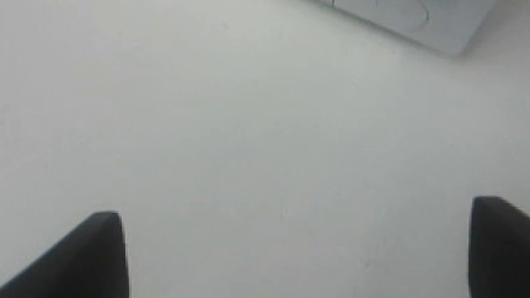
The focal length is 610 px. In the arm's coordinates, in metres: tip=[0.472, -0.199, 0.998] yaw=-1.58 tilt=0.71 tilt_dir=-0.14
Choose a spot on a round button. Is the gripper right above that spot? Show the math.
Round button: at (402, 12)
Where the gripper would land: (229, 283)
Offset right in the picture ≈ 0.105 m
Offset up in the picture ≈ 0.166 m
Picture right, in the arm's axes = (cos(yaw), sin(yaw)) = (cos(-1.58), sin(-1.58)) = (-0.009, -1.000)
Picture up, in the arm's axes = (-sin(yaw), cos(yaw)) = (1.000, -0.009)
Move = offset right * picture right + offset up * picture up = 0.105 * (-0.009, -1.000) + 0.166 * (1.000, -0.009) = (0.165, -0.106) m
Goal = tip + move = (0.472, -0.199) + (0.165, -0.106) = (0.637, -0.305) m
Distance to move = sqrt(0.165^2 + (-0.106)^2) = 0.196 m
Lined up (within 0.02 m)? 0.196 >= 0.02, so no
